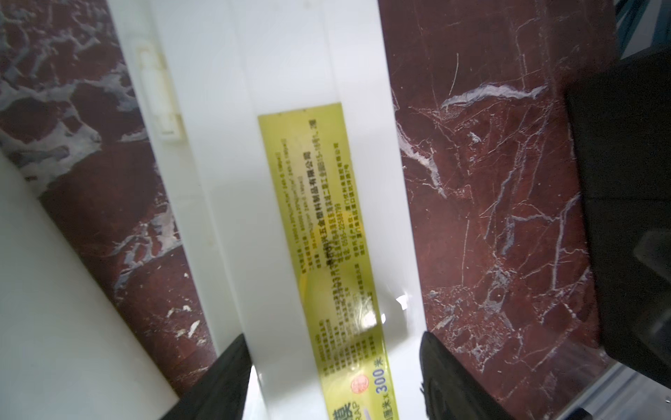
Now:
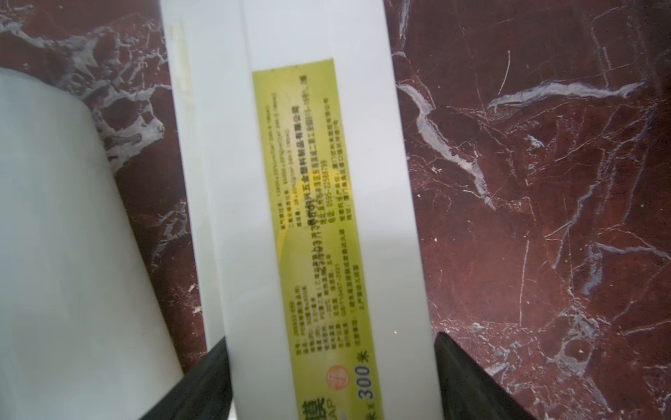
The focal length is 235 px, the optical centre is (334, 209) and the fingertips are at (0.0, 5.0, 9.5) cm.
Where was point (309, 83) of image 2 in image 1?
[319, 128]
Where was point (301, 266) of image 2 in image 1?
[323, 302]
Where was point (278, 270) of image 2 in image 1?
[302, 309]
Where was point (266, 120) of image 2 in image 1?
[278, 168]
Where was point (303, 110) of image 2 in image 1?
[315, 156]
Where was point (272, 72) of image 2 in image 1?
[279, 116]
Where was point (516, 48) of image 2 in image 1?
[462, 52]
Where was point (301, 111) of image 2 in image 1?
[313, 157]
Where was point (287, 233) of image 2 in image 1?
[308, 276]
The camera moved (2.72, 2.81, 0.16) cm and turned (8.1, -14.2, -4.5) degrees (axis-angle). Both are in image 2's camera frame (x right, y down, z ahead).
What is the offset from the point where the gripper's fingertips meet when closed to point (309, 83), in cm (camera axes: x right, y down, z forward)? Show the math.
Match in image 1: (319, 128)
Lens distortion: small
Corrected for the turn = (319, 128) rotated by (-8.1, 14.2, 4.5) degrees = (382, 164)
Disparity in y = 164 - 83 = 81 px
Pixels from centre = 164 - 209 = -45 px
Depth = (focal length × move down - pixels from centre × move ahead) / disparity = (235 × 2.81 - (-45) × 0.16) / 81 = (660.35 - (-7.2)) / 81 = 667.55 / 81 = 8.2 cm
Right of the camera ≈ -0.9 cm
Down from the camera ≈ -4.1 cm
Offset = (right, down, depth) - fingertips = (-0.9, -4.1, 8.2) - (0.0, 5.0, 9.5) = (-0.9, -9.1, -1.3) cm
Between the fingers? no
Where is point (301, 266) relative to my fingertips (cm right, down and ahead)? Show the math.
Match in image 1: (323, 302)
Lens distortion: small
Corrected for the turn = (323, 302) rotated by (-8.1, 14.2, 4.5) degrees = (374, 346)
Disparity in y = 346 - 266 = 80 px
Pixels from centre = 346 - 209 = 137 px
Depth = (focal length × move down - pixels from centre × move ahead) / disparity = (235 × 2.81 - 137 × 0.16) / 80 = (660.35 - 21.92) / 80 = 638.43 / 80 = 8.0 cm
Right of the camera = (x - centre x) × depth / focal length = (301 - 334) × 8.0 / 235 = -1.1 cm
Down from the camera = (y - centre y) × depth / focal length = (266 - 209) × 8.0 / 235 = 1.9 cm
Offset = (right, down, depth) - fingertips = (-1.1, 1.9, 8.0) - (0.0, 5.0, 9.5) = (-1.1, -3.1, -1.5) cm
Between the fingers? no
